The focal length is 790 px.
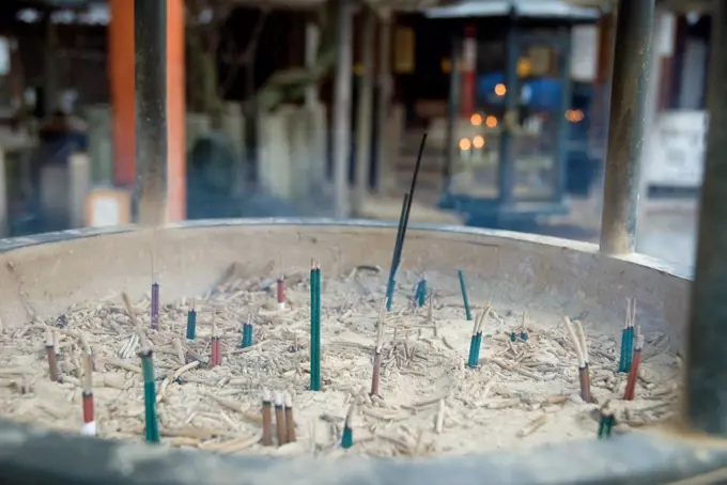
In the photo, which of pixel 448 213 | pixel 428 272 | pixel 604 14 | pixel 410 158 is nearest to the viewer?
pixel 428 272

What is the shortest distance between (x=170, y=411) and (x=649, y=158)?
7.30 metres

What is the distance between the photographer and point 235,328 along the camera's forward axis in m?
3.11

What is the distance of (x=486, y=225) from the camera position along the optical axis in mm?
7723

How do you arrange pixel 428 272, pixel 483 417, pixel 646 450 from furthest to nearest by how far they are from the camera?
1. pixel 428 272
2. pixel 483 417
3. pixel 646 450

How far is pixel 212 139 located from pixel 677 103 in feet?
19.1

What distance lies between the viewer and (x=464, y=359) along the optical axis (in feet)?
9.20

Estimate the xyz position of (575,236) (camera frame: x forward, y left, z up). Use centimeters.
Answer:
(780, -209, 6)

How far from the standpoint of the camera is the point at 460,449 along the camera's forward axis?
2.09 meters

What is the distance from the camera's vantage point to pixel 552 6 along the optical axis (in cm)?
711

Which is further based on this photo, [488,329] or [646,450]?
[488,329]

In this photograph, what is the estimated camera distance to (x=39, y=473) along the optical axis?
1258 mm

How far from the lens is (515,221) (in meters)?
7.86

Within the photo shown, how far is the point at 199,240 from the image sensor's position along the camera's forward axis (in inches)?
147

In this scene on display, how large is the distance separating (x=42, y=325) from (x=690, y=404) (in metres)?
2.35

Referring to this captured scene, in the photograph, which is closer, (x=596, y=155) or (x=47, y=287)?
(x=47, y=287)

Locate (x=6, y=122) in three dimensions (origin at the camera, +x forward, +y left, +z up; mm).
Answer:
(9711, 4370, 1474)

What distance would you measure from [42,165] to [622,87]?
22.0 ft

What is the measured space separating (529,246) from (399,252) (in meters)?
0.60

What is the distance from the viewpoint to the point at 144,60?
3.51 metres

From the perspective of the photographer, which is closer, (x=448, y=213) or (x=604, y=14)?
(x=604, y=14)

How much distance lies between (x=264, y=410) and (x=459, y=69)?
21.3ft

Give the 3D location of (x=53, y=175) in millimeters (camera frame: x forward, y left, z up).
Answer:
(6820, 2664, 575)
